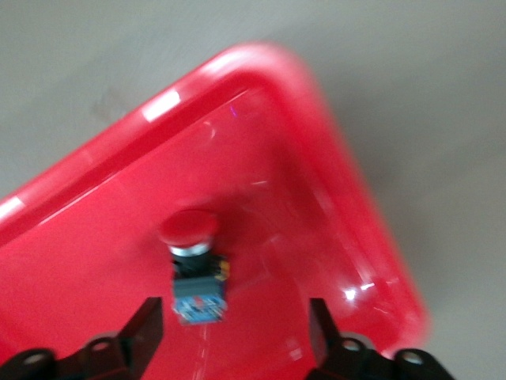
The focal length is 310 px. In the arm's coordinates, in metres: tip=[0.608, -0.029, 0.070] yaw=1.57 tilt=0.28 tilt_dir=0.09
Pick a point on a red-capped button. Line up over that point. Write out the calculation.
Red-capped button: pixel (190, 227)
Going straight down, the gripper lands at: (239, 239)
Offset right in the picture ≈ -0.032 m
Offset up in the picture ≈ 0.021 m
Picture right, in the arm's axes = (cos(yaw), sin(yaw)) = (cos(1.57), sin(1.57)) = (0.001, 1.000)
Picture up, in the arm's axes = (-sin(yaw), cos(yaw)) = (-1.000, 0.001)
Move = offset right · picture right + offset up · picture up = -0.032 · (0.001, 1.000) + 0.021 · (-1.000, 0.001) = (-0.021, -0.032) m
New position = tip + move = (0.608, -0.029) + (-0.021, -0.032) = (0.587, -0.061) m
Distance to move = √((-0.021)² + (-0.032)²) = 0.038 m
Lined up already (within 0.02 m)? 0.038 ≥ 0.02, so no
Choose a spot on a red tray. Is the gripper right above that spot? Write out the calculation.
Red tray: pixel (239, 142)
Going straight down, the gripper lands at: (239, 239)
Offset right in the picture ≈ 0.003 m
Offset up in the picture ≈ 0.075 m
Picture right, in the arm's axes = (cos(yaw), sin(yaw)) = (cos(1.57), sin(1.57)) = (0.001, 1.000)
Picture up, in the arm's axes = (-sin(yaw), cos(yaw)) = (-1.000, 0.001)
Move = offset right · picture right + offset up · picture up = 0.003 · (0.001, 1.000) + 0.075 · (-1.000, 0.001) = (-0.075, 0.003) m
New position = tip + move = (0.608, -0.029) + (-0.075, 0.003) = (0.533, -0.026) m
Distance to move = √((-0.075)² + 0.003²) = 0.075 m
Lined up (within 0.02 m)? 0.075 ≥ 0.02, so no
